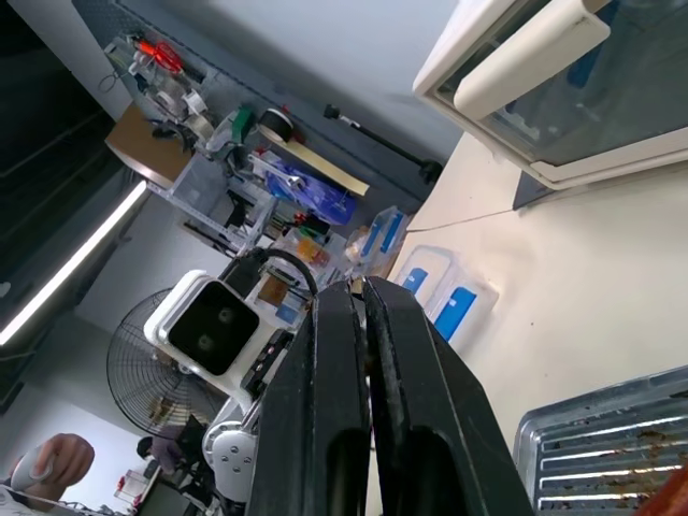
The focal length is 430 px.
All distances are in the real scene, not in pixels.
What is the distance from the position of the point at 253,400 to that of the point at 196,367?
3.8 centimetres

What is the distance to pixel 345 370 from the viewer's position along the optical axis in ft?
0.208

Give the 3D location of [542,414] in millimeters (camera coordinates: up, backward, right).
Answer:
(-108, -289, 141)

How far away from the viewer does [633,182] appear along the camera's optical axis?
0.345 meters

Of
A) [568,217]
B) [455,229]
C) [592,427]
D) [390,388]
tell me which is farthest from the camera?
[455,229]

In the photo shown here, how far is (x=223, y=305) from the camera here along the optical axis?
23.2cm

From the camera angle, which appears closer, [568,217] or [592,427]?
[592,427]

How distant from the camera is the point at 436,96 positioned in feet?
1.244

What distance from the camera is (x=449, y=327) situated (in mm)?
415

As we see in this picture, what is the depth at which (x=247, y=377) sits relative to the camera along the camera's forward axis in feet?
0.791

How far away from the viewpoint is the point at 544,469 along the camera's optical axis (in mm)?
269

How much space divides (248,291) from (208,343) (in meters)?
0.041

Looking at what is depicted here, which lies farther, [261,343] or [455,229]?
[455,229]

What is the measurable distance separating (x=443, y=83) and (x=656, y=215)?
7.71 inches

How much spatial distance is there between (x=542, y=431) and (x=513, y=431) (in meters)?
0.040

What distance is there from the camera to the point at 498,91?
0.276m

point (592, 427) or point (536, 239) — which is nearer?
point (592, 427)

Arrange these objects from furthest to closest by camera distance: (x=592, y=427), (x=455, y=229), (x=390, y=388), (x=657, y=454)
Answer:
1. (x=455, y=229)
2. (x=592, y=427)
3. (x=657, y=454)
4. (x=390, y=388)

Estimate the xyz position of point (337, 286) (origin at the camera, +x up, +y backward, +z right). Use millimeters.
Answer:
(-6, -86, 0)

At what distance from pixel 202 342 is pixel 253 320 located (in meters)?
0.030

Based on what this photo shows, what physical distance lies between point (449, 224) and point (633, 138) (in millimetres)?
386

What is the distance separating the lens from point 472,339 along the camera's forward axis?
0.433m

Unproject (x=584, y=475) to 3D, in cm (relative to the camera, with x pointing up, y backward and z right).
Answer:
(-12.7, -24.5, 14.5)
